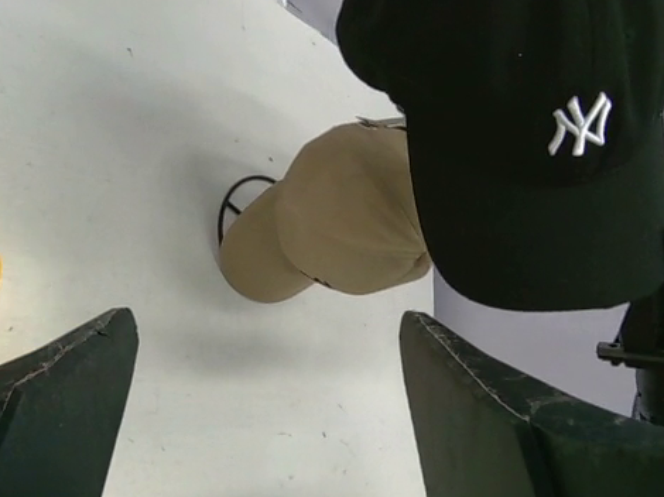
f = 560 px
Relative to the jaws, the side-to-side position of the black hat is 12.2 cm to the right.
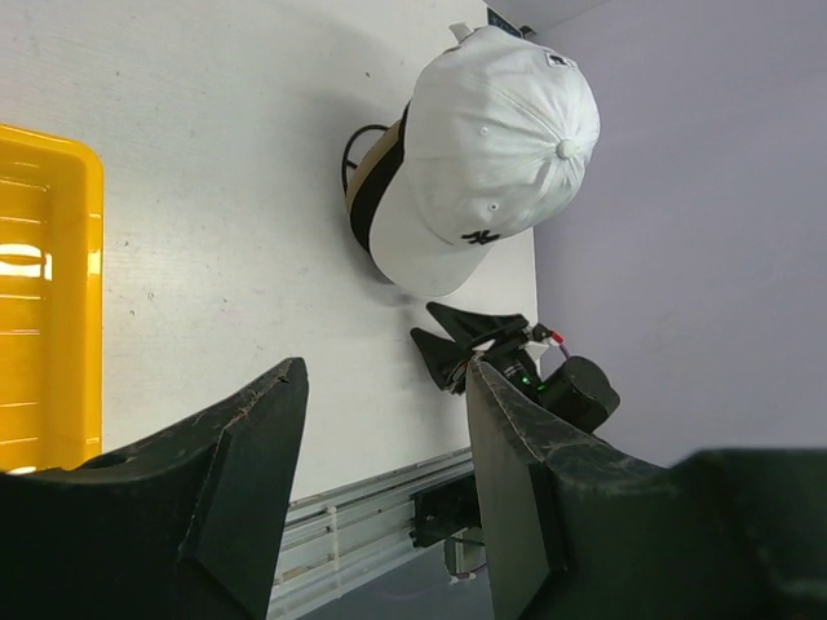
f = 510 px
Relative to the jaws, the side-to-side position of the white hat is 8.1 cm to the right.
